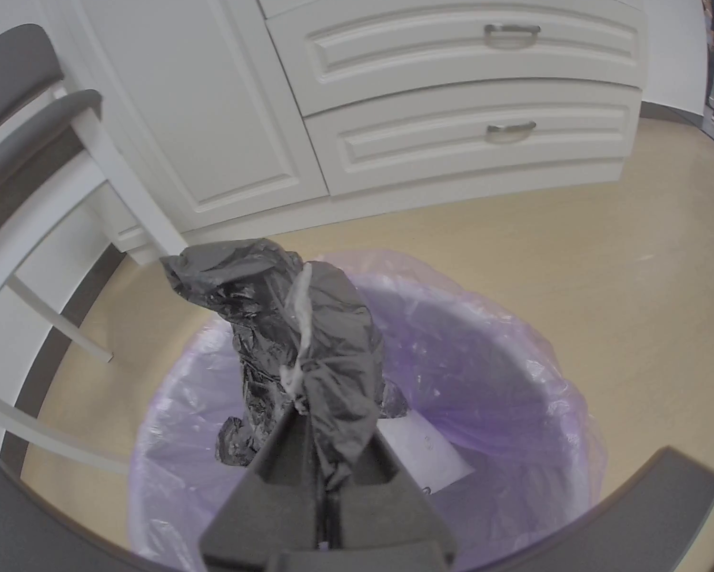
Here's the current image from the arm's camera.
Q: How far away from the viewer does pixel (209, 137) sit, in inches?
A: 15.5 in.
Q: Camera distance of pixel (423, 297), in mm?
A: 135 mm.
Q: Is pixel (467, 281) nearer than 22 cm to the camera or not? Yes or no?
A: No.
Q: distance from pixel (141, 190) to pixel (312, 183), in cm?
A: 36.1 cm.
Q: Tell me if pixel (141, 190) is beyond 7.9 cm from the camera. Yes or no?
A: Yes.
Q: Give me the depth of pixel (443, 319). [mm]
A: 130 mm.
